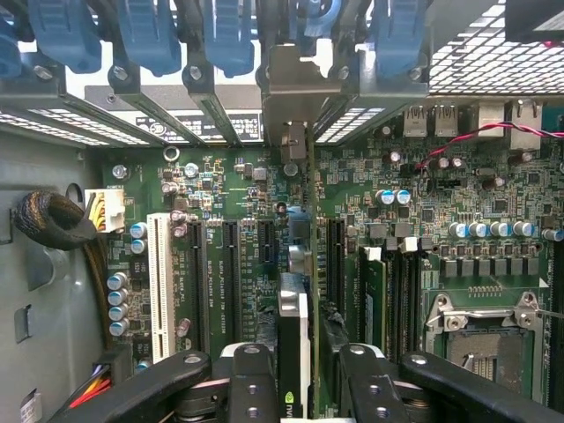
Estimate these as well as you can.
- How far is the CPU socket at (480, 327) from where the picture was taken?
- about 21.5 cm
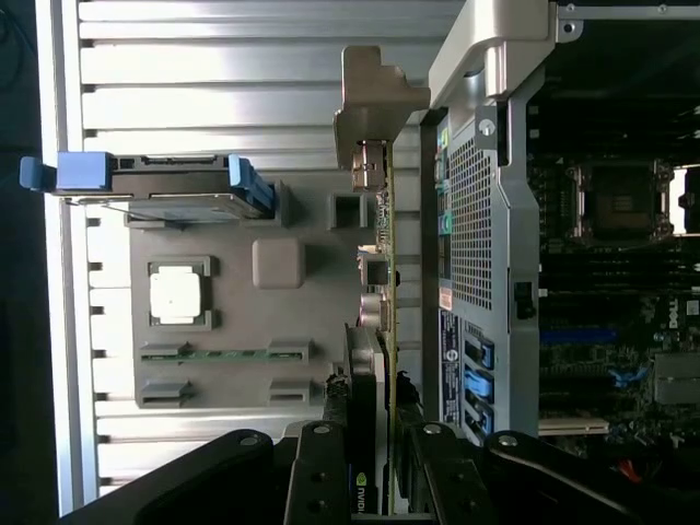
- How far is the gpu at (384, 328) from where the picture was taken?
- about 15.1 cm
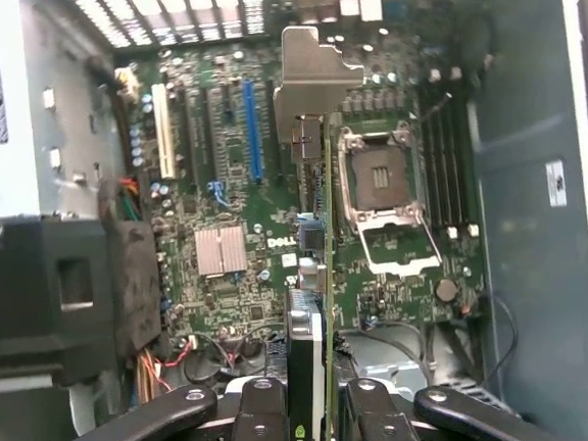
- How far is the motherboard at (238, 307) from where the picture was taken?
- about 37.7 cm
